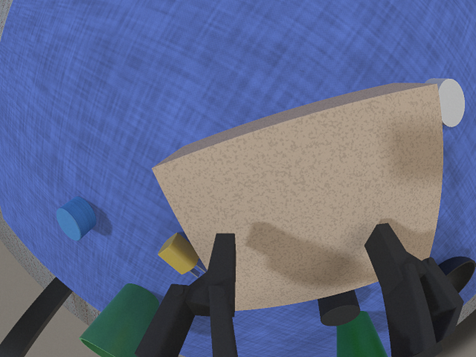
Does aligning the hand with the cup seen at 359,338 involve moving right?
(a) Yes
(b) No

(a)

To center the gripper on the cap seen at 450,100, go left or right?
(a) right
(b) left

(a)

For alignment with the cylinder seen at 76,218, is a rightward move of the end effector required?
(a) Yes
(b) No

(b)

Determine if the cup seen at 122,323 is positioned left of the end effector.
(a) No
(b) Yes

(b)

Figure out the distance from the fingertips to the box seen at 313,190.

2.6 cm

